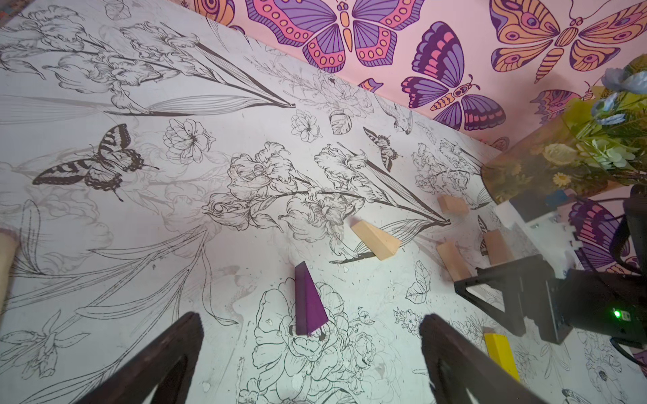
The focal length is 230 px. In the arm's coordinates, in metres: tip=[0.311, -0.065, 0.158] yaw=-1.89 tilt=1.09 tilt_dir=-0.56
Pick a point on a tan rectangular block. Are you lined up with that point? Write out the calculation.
Tan rectangular block: at (455, 263)
Where the gripper would land if lowered vertically: (247, 340)
Error right in the picture: about 0.320 m
Error up in the picture: about 0.106 m
Picture right, in the arm's axes = (cos(yaw), sin(yaw)) = (cos(-1.89), sin(-1.89)) = (-0.314, -0.949)
Picture up, in the arm's axes = (-sin(yaw), cos(yaw)) = (0.949, -0.314)
Move = error right * picture right + error up * picture up = 0.320 * (-0.314, -0.949) + 0.106 * (0.949, -0.314) = (0.000, -0.337) m
Target = tip + move = (0.311, -0.065) + (0.000, -0.337) = (0.311, -0.402) m
Length of the move = sqrt(0.000^2 + (-0.337)^2) = 0.337 m
Lined up (within 0.02 m)? 0.337 >= 0.02, so no
